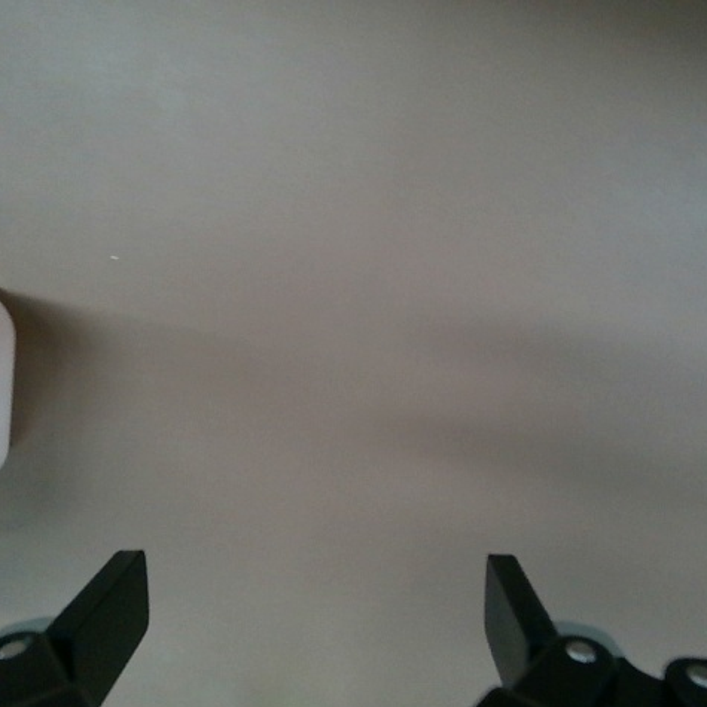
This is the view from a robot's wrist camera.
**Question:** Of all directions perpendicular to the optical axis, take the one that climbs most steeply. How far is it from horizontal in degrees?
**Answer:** 15

